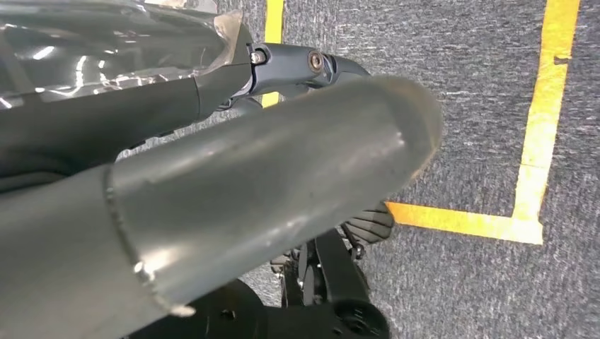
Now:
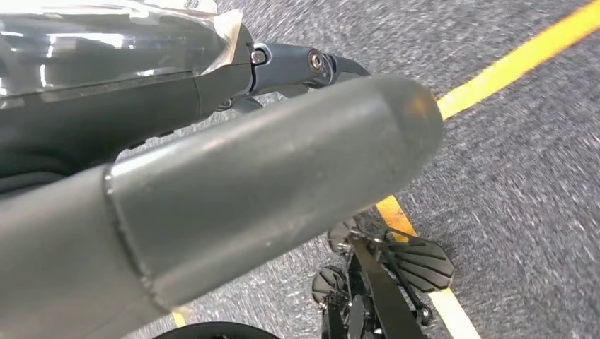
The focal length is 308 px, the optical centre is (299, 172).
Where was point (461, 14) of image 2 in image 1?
out of view
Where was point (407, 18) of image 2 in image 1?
out of view
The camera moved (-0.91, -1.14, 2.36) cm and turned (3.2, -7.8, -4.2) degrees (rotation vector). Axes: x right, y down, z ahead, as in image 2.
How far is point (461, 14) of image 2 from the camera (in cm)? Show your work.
Same point in image 1: out of view, so can't triangulate
Depth: about 26.7 cm
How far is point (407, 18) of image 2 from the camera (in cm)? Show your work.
Same point in image 1: out of view, so can't triangulate
Depth: about 29.0 cm
